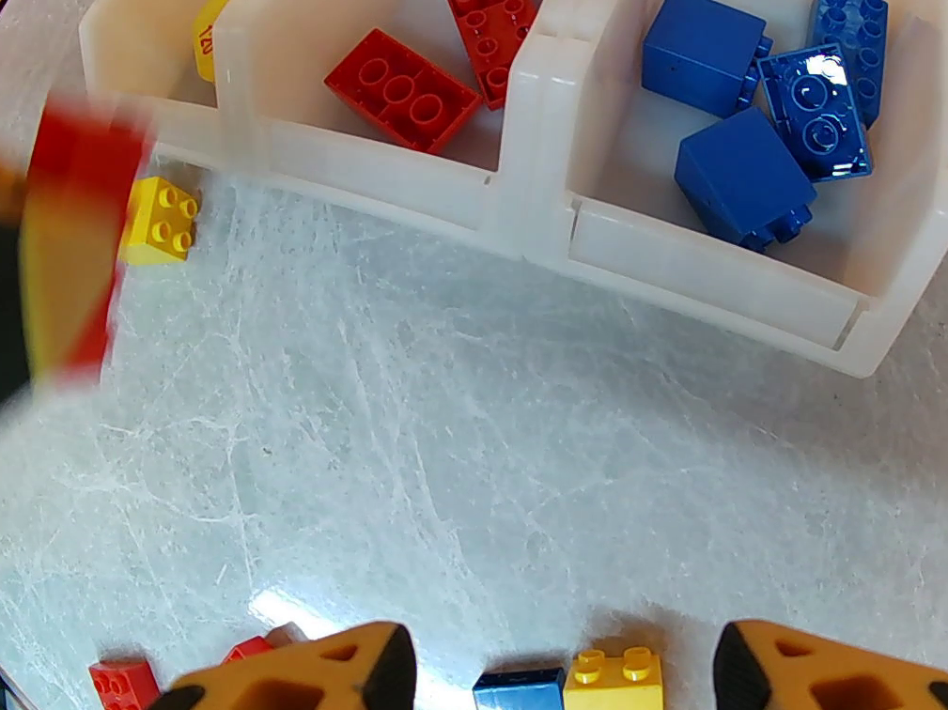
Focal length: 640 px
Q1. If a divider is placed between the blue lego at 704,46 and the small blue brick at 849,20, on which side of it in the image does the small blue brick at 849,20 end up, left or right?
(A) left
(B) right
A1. B

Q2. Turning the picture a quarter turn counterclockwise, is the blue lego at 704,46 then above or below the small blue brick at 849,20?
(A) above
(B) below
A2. B

